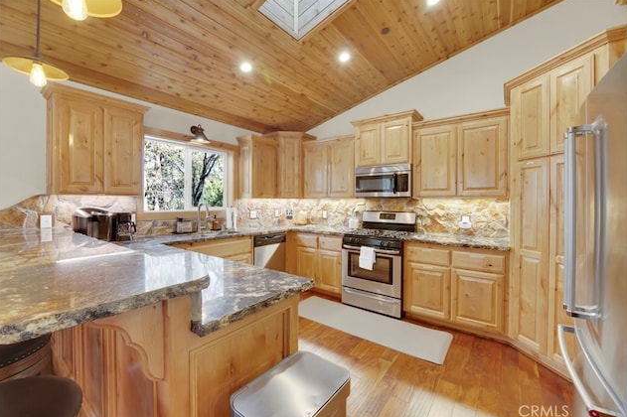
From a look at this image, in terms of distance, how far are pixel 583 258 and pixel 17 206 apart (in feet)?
13.3

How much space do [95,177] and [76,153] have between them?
25 centimetres

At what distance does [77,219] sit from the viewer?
8.07 ft

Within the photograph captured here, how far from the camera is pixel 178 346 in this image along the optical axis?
2.56ft

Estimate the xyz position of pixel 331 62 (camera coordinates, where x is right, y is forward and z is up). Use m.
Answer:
(0.22, 3.15, 1.79)

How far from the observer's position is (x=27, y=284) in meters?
0.64

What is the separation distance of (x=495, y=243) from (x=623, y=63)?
7.02 feet

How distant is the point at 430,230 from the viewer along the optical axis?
11.3 feet

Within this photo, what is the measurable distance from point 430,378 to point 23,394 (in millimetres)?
2361

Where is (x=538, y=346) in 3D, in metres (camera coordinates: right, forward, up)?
(1.88, 2.18, -1.15)

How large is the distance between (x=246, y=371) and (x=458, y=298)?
2.51m

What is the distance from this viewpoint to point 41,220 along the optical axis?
2436mm

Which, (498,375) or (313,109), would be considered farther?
(313,109)

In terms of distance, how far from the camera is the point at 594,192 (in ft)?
3.26

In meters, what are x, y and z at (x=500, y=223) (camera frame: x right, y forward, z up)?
(2.15, 2.99, -0.18)

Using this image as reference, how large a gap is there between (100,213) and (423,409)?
10.4ft

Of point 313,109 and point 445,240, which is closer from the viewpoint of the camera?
point 445,240

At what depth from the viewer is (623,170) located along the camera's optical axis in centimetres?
84

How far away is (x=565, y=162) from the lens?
120 cm

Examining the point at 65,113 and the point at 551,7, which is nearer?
the point at 65,113

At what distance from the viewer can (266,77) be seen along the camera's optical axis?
10.4 feet

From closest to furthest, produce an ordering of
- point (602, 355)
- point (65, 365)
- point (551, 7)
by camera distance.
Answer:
point (602, 355) → point (65, 365) → point (551, 7)

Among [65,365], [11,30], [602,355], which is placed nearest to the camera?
[602,355]
